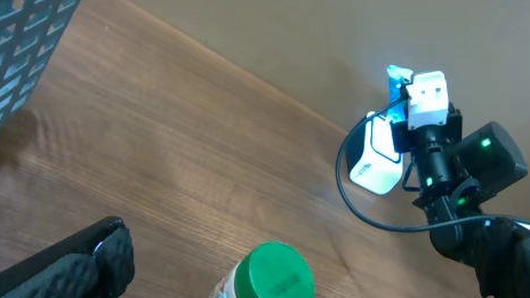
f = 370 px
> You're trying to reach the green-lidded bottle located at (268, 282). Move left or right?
Left
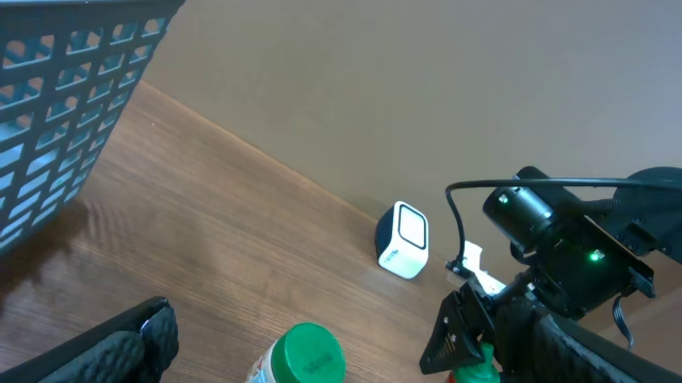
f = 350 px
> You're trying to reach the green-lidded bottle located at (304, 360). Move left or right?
Left
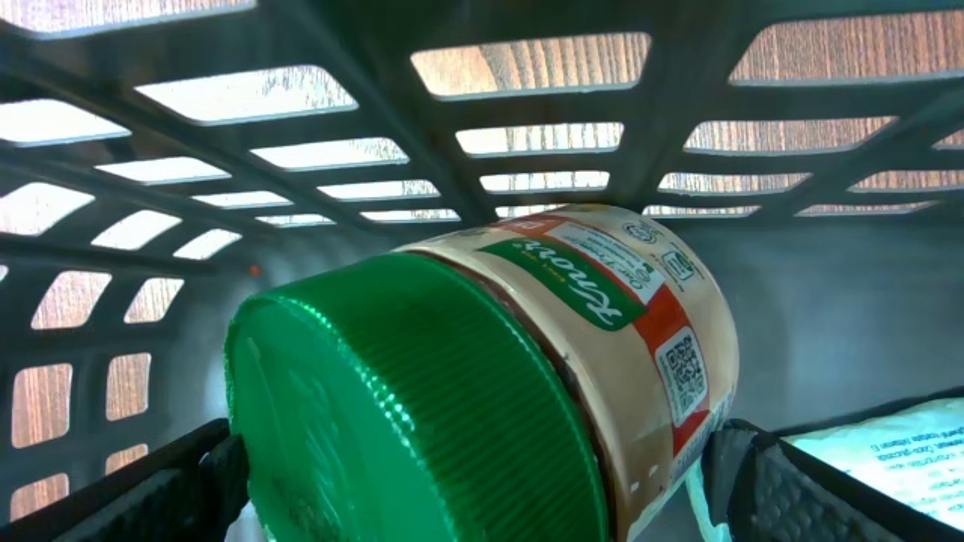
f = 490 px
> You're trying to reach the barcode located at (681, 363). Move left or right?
Right
